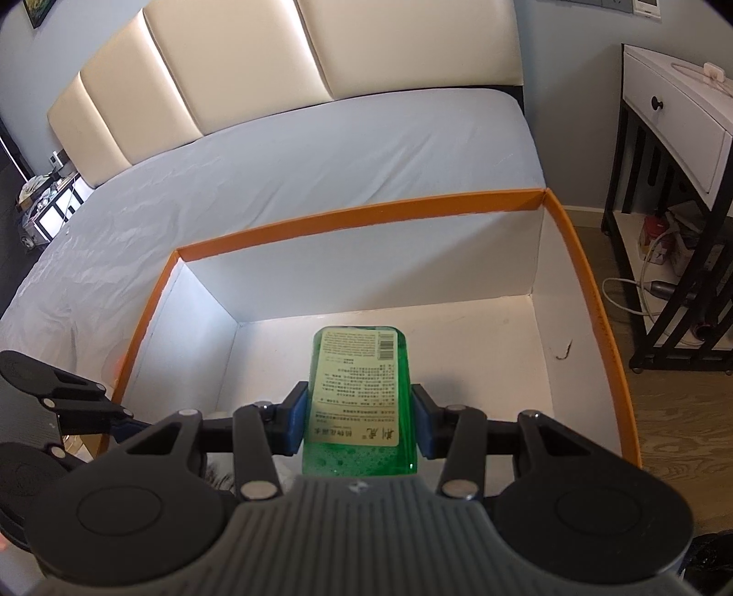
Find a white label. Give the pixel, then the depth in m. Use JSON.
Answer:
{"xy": [360, 394], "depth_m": 0.130}

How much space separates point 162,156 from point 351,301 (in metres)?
1.111

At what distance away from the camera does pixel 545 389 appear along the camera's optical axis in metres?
0.230

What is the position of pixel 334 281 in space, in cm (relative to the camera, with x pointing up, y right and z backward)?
(2.1, -2.2, -29.0)

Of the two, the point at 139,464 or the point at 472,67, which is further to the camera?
the point at 472,67

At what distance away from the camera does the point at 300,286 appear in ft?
0.973

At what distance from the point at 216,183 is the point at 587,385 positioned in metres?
0.722

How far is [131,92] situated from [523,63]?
47.24 inches

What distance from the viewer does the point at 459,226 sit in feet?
0.759

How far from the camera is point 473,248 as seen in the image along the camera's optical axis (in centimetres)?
24.7

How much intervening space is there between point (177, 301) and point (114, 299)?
369mm

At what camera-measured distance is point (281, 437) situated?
0.311 ft

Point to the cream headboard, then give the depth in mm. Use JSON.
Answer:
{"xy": [274, 68], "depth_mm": 710}

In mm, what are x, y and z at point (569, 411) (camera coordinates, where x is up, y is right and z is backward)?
(-68, 135, -186)

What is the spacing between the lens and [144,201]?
77.2 centimetres

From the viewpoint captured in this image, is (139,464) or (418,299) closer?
(139,464)

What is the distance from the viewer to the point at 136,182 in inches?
36.92

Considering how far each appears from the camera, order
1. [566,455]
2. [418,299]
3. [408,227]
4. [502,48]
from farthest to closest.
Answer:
[502,48] > [418,299] > [408,227] > [566,455]

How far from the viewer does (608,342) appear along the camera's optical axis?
13.3 centimetres
